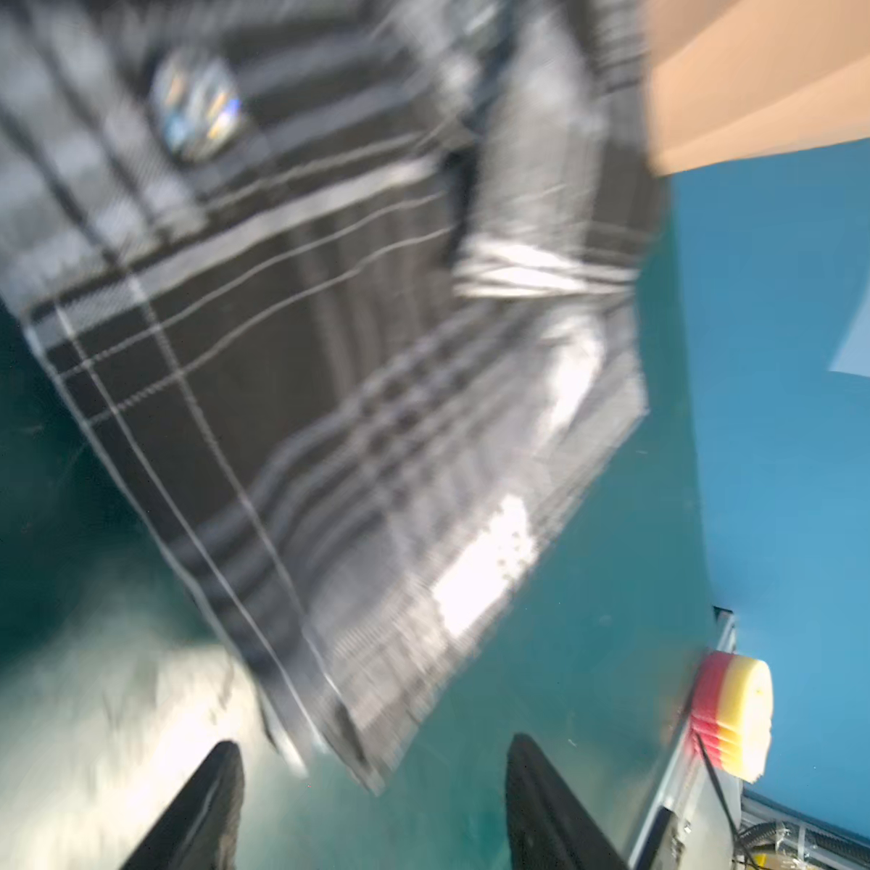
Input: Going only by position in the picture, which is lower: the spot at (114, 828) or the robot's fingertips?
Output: In the picture, the spot at (114, 828) appears lower than the robot's fingertips.
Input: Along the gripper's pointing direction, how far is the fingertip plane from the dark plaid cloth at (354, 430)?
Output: Around 2.1 inches forward.
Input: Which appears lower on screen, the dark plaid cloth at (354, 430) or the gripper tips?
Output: In the image, the gripper tips appear lower than the dark plaid cloth at (354, 430).
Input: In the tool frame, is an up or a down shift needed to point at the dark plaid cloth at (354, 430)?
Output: It's up.
